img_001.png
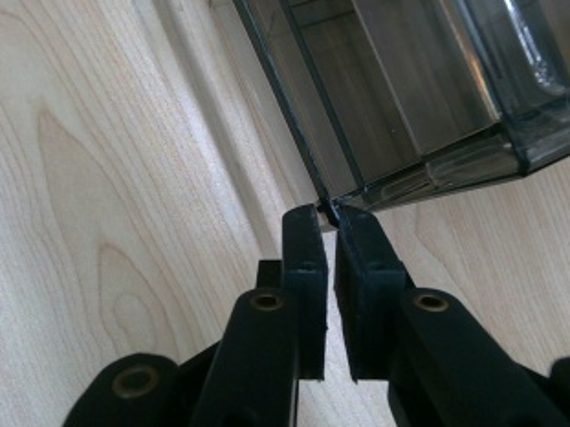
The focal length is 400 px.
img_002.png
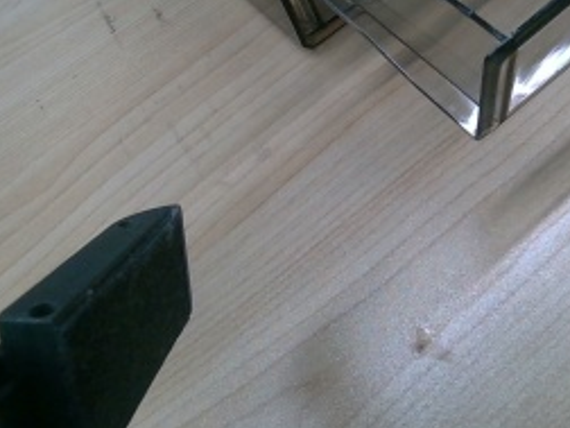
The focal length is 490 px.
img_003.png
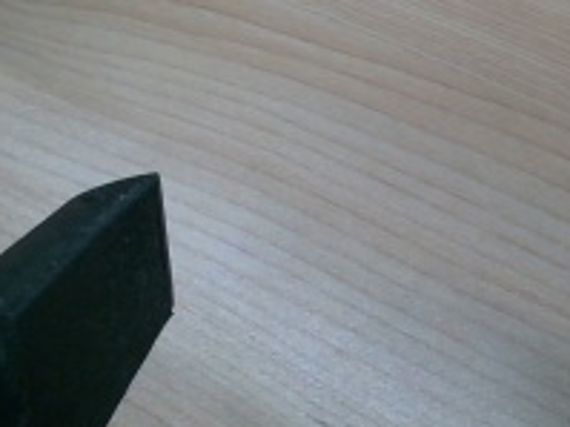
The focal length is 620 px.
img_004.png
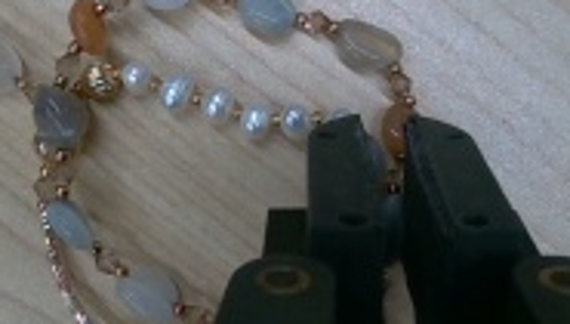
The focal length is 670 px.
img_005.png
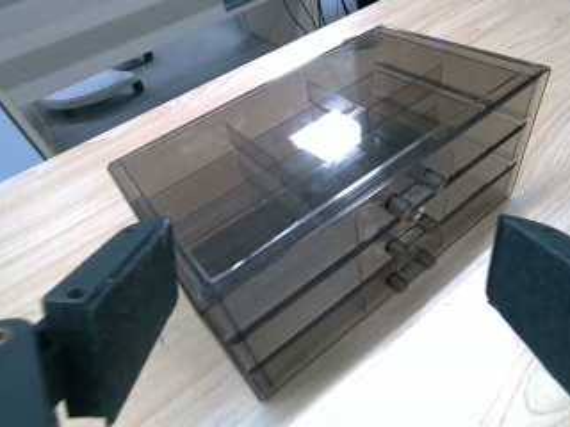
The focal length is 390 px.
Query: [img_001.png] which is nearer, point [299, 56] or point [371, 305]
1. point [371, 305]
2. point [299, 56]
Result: 1
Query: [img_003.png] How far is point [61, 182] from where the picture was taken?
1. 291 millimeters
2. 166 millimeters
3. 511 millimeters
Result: 2
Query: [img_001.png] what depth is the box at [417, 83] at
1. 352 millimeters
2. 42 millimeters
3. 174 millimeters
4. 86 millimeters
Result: 4
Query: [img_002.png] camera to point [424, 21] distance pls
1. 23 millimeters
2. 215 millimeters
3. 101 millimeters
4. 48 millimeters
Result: 3
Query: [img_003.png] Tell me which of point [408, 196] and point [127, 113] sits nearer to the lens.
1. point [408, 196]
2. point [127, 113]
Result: 1
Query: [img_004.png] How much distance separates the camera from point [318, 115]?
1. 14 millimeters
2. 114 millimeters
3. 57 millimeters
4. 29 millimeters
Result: 2
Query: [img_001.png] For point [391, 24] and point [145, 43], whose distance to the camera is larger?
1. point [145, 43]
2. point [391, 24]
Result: 1
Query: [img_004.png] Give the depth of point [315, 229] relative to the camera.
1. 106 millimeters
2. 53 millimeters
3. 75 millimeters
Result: 3
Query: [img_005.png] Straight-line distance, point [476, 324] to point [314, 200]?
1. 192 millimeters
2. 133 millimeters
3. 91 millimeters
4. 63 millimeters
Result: 2
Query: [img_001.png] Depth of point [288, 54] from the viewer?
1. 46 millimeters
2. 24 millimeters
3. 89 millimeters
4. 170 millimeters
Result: 4
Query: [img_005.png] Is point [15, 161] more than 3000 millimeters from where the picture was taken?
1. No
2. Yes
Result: 1
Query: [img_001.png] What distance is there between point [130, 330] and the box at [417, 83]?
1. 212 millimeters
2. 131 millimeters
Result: 2
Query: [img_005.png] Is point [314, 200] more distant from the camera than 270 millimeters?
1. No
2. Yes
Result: 1
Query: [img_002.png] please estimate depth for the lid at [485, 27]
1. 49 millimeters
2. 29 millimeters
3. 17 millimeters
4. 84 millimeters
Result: 4
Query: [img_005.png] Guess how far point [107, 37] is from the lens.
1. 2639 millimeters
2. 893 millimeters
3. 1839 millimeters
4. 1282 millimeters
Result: 4
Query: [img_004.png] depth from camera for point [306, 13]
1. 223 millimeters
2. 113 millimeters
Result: 2
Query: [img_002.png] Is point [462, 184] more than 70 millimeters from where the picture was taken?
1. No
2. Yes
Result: 2
